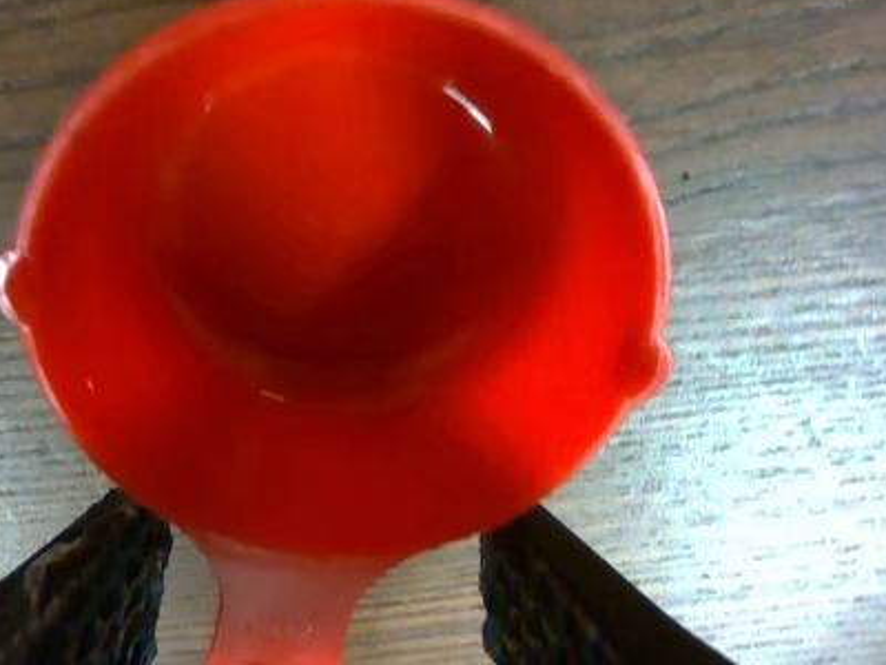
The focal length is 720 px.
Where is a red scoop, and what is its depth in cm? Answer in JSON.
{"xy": [337, 267], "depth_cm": 9.1}
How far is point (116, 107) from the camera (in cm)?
7.0
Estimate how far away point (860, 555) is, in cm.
11.1
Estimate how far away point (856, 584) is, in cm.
11.2
